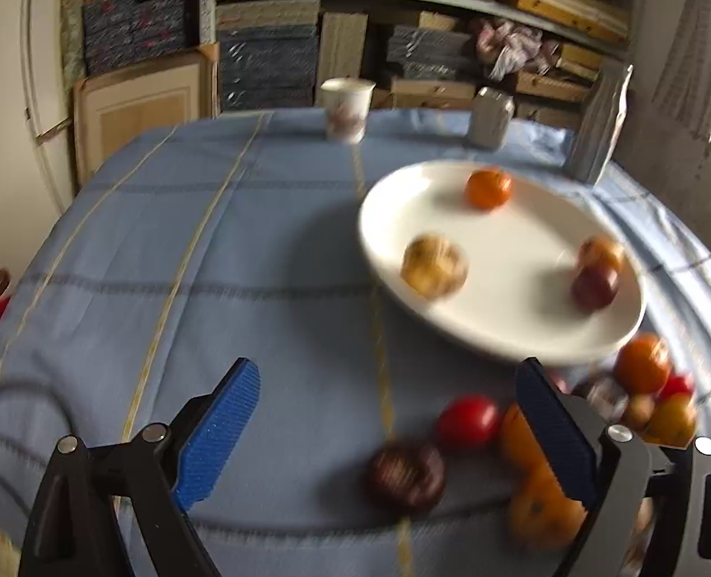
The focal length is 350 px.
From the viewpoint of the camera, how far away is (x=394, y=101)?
3.910 ft

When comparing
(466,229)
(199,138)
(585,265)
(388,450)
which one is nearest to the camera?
(388,450)

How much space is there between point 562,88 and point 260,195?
1.382m

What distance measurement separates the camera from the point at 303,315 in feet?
0.779

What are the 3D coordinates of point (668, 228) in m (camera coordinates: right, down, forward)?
(0.461, -0.082, 0.347)

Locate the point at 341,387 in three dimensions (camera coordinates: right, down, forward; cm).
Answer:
(-0.9, 5.9, 20.0)

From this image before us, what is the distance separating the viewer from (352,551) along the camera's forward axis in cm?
13.1

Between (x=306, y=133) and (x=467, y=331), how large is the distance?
42.0 cm

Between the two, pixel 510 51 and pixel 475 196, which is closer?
pixel 475 196

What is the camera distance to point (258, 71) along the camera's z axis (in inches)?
42.44

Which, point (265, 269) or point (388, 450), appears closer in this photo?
point (388, 450)

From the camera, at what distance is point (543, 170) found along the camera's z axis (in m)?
0.450

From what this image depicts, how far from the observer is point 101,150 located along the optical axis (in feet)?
3.304

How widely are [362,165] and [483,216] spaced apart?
6.62 inches

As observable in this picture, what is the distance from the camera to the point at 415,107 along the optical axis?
47.59 inches

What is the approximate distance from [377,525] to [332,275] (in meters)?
0.181

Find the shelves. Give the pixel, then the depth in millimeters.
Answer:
(420, 3), 998 millimeters

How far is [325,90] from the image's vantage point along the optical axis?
0.414 metres

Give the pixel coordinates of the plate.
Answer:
(504, 332)
